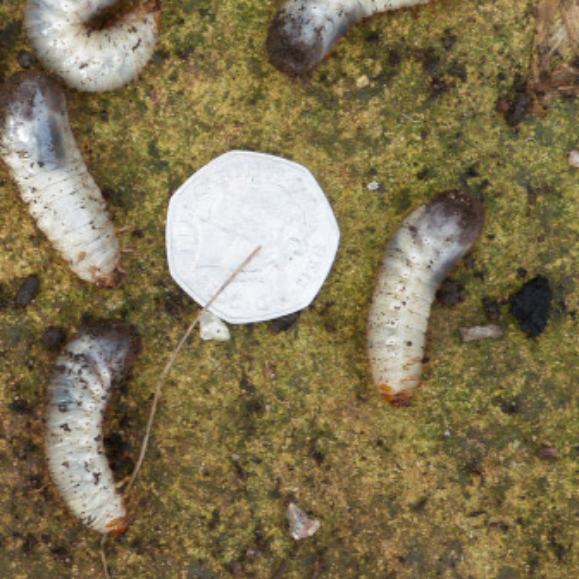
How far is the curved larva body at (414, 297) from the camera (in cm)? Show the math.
Edge pixels: (457, 191), (376, 387)
Actual size ≈ 3.3 cm
Size in pixels = √((457 - 376)² + (387 - 191)²) = 212 px
Focal length ≈ 3300 px
Depth = focal length × actual size / size in pixels = 3300 × 3.3 / 212 = 51.4 cm
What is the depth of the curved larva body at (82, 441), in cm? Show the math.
Edge pixels: (104, 325), (92, 529)
Actual size ≈ 3.1 cm
Size in pixels = √((104 - 92)² + (529 - 325)²) = 204 px
Depth = focal length × actual size / size in pixels = 3300 × 3.1 / 204 = 50.1 cm
